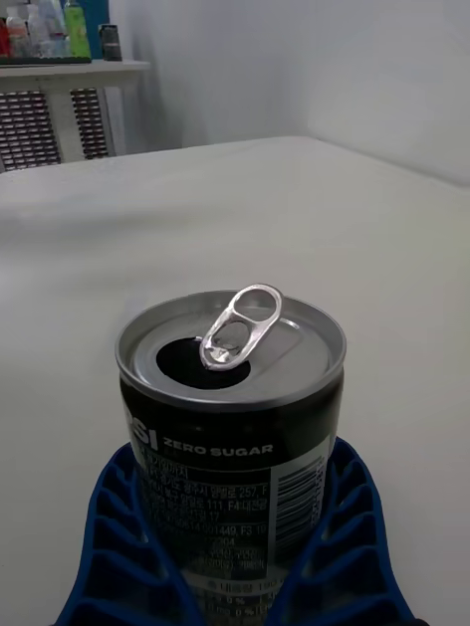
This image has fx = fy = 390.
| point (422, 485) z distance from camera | 182 millimeters. |
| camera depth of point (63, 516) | 172 millimeters. |
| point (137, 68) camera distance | 1387 millimeters. |
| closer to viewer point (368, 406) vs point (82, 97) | Point (368, 406). |
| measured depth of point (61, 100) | 1410 millimeters. |
